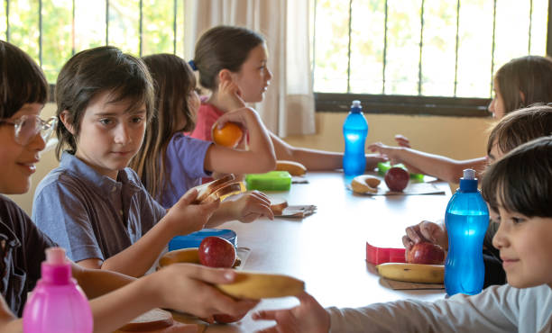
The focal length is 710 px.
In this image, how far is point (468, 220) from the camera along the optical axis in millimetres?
1341

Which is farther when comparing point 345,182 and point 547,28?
point 547,28

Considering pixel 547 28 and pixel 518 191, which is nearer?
pixel 518 191

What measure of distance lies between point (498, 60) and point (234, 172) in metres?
2.31

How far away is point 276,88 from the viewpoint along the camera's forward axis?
3.93 metres

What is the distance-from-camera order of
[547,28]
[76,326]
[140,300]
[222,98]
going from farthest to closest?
[547,28], [222,98], [140,300], [76,326]

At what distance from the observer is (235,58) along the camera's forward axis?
2.91m

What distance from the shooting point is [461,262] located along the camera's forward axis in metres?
1.32

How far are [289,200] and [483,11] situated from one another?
89.3 inches

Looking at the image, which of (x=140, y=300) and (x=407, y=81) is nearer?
(x=140, y=300)

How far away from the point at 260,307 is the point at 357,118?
1.97 metres

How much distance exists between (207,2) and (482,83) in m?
1.64

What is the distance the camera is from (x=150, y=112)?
173 centimetres

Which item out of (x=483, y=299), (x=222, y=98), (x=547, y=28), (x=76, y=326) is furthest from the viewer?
(x=547, y=28)

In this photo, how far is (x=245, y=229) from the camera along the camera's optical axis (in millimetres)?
1874

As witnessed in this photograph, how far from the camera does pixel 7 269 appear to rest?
45.5 inches

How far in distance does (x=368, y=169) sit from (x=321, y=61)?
119cm

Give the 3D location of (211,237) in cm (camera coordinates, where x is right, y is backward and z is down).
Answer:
(-12, -135, 14)

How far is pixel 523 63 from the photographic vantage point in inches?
100

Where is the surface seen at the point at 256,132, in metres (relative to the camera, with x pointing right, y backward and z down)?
(-0.07, -2.42, -0.12)

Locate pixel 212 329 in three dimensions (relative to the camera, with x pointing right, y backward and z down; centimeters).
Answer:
(-10, -113, 26)

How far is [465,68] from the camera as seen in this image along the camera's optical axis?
4117mm

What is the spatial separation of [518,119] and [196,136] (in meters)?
1.52
